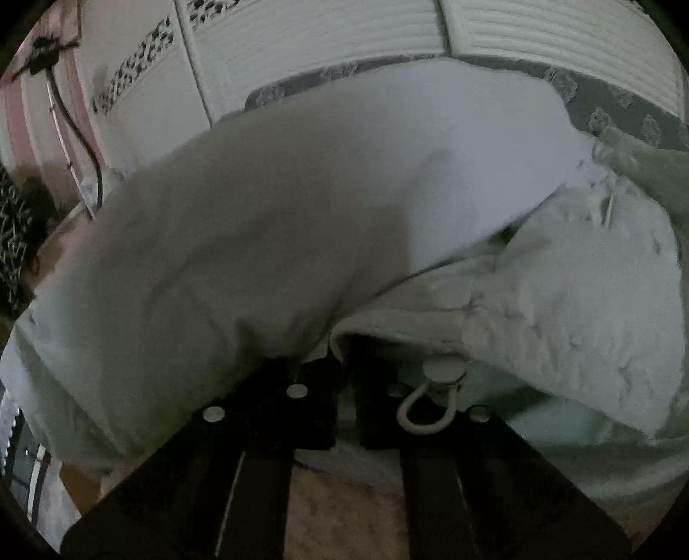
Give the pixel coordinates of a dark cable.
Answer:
[82,141]

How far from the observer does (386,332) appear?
0.089m

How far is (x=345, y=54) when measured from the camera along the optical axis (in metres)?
0.575

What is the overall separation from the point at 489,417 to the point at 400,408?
2.9cm

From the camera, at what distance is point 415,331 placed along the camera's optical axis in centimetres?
8.7

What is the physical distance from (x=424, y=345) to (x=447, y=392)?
1.8 centimetres

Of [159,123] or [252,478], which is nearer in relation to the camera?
[252,478]

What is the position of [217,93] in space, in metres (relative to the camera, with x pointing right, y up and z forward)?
(-0.471, 0.702, 0.718)

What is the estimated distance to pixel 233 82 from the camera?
2.236ft

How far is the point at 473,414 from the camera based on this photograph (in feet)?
0.224

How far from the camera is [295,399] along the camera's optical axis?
0.259 ft

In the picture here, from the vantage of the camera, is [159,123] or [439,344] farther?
[159,123]

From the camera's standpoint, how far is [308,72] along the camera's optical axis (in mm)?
474

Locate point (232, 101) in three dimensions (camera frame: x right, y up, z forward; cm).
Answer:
(-40.7, 65.5, 73.6)

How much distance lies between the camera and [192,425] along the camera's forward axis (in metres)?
0.066

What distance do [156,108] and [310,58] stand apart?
0.858 meters

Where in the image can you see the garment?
(267, 241)
